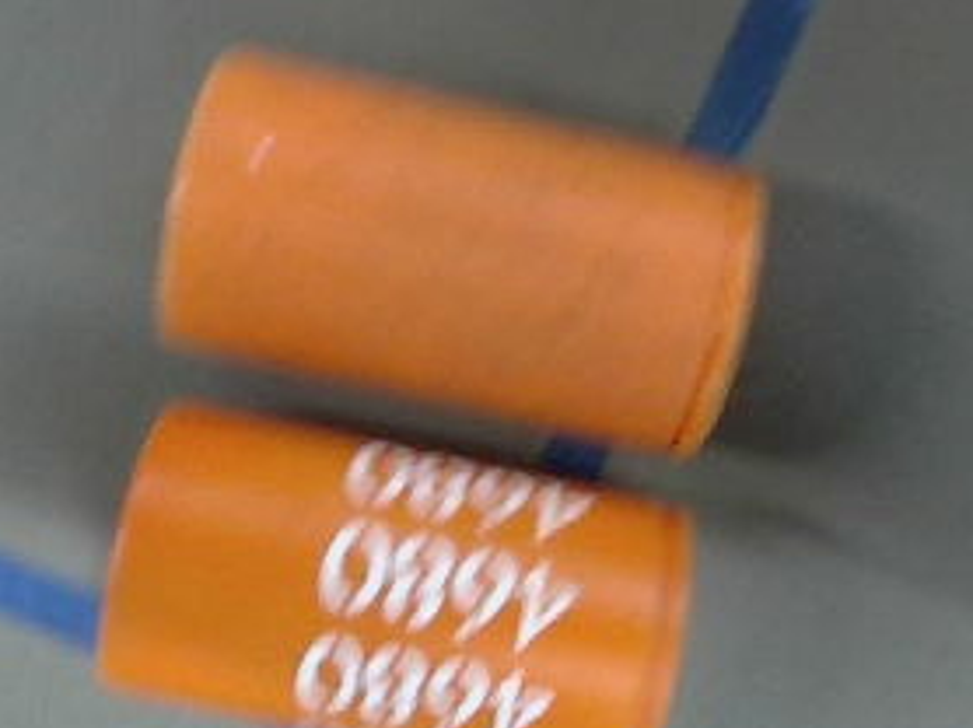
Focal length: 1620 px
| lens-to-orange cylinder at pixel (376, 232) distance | 22.5 centimetres |
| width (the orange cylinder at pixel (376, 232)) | 4.3 centimetres |
